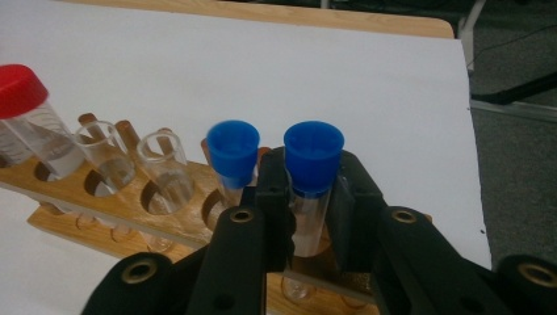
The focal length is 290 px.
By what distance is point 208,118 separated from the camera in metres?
0.276

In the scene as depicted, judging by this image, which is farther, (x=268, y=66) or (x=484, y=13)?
(x=484, y=13)

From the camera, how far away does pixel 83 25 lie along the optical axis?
1.395 feet

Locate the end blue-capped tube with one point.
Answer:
(313, 172)

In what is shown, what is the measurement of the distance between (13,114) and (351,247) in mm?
123

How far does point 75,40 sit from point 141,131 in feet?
0.801

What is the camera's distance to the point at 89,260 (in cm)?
19.2

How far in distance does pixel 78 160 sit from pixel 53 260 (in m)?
0.112

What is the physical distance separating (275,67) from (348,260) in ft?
0.909

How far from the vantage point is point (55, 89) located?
32.4cm

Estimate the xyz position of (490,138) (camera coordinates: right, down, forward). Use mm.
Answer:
(769, -68, 1024)

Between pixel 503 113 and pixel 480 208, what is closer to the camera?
pixel 480 208

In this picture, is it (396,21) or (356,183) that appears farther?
(396,21)

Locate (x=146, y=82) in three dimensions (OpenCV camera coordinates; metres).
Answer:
(-0.148, -0.085, 0.321)

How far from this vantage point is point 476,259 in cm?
17.7

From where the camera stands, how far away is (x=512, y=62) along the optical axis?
129.9cm

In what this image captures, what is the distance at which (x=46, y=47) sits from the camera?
0.388 m

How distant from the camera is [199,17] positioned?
0.415m
